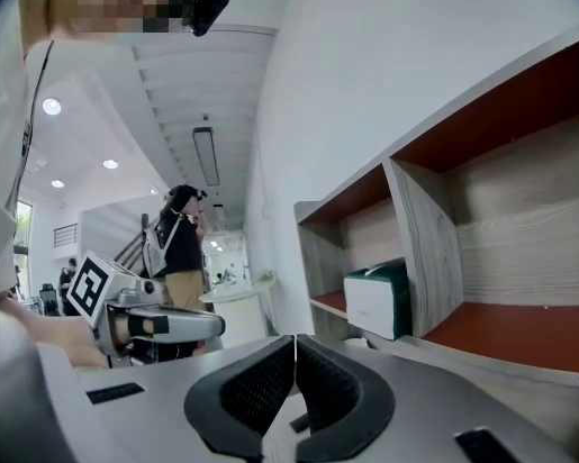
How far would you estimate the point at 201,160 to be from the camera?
243.3 cm

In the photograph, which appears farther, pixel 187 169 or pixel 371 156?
pixel 187 169

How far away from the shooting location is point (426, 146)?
0.142 metres

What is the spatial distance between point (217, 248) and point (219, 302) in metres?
2.260

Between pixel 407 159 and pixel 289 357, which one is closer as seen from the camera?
pixel 289 357

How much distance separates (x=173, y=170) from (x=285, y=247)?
2.582 metres

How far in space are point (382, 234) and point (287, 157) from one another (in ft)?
2.238

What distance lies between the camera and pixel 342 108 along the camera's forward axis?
15.66 inches

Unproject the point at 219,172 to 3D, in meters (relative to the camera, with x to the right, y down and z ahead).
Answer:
(-1.247, -1.065, 2.913)

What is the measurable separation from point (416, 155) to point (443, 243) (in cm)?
11.7

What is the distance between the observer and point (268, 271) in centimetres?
142.6

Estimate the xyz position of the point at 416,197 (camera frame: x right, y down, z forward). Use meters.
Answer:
(0.148, -0.044, 0.169)

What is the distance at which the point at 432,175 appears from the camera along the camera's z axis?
192 mm

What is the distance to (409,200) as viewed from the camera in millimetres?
164

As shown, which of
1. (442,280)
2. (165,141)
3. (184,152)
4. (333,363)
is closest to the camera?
(333,363)

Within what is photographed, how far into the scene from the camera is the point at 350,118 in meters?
0.376

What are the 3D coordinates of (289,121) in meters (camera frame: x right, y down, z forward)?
(-0.007, -0.545, 0.780)

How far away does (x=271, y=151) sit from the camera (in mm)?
1150

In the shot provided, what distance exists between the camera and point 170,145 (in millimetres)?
1995

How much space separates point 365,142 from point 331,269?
337mm

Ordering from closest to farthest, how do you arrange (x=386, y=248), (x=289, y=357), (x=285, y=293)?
(x=289, y=357) < (x=386, y=248) < (x=285, y=293)

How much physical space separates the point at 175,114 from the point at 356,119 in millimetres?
2150

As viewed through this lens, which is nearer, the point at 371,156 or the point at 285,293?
the point at 371,156
